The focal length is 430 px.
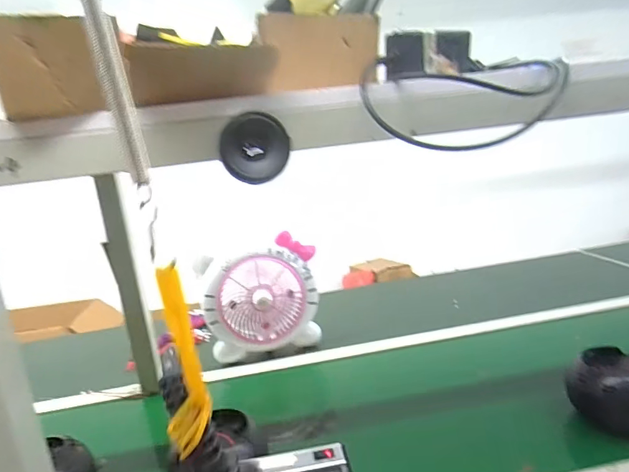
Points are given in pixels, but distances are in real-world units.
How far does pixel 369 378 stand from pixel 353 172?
173.0 centimetres

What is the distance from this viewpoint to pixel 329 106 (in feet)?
1.387

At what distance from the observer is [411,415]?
92.2 centimetres

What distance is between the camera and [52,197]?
6.034 ft

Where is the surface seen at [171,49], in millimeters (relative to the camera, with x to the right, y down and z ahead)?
(-118, -155, 358)

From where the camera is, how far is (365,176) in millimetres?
2559

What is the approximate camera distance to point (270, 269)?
38.69 inches

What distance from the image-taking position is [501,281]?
1.362m

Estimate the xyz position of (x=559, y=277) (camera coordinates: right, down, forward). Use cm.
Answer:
(70.6, 11.9, 124.4)

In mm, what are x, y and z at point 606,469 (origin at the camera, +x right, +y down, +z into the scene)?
(373, 298, 551)

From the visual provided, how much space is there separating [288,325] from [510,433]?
1.685 ft

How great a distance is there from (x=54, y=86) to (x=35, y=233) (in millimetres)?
1742

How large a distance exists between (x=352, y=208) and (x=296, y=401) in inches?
67.24

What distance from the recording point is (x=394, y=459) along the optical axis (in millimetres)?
929

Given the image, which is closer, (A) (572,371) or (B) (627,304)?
(A) (572,371)

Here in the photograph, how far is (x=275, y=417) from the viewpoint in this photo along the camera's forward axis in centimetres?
103.8

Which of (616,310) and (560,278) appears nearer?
(616,310)

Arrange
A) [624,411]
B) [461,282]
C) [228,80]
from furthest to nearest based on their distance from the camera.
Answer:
[461,282]
[624,411]
[228,80]

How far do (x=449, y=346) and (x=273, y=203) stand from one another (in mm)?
1824

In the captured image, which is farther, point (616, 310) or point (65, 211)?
point (65, 211)

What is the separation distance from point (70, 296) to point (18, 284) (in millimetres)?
209

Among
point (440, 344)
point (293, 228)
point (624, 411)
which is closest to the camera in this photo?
point (624, 411)

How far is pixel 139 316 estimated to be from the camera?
0.862 metres
